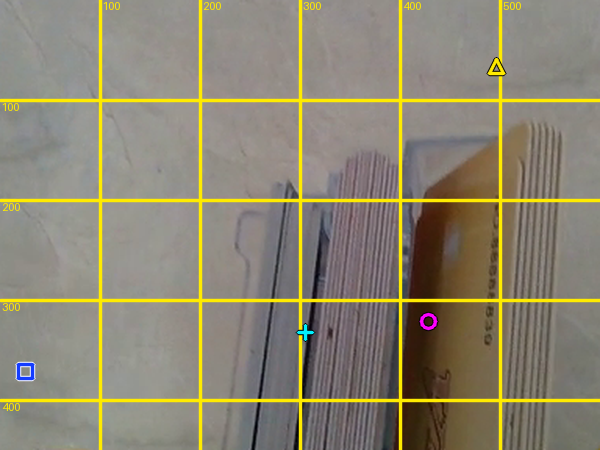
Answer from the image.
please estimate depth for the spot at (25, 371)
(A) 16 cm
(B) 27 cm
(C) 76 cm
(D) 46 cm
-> B
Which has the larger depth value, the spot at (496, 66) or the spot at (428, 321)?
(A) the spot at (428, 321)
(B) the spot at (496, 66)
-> B
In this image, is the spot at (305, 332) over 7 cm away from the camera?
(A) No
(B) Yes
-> B
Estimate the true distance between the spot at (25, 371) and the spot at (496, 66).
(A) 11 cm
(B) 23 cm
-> B
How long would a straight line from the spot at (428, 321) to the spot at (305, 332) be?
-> 3 cm
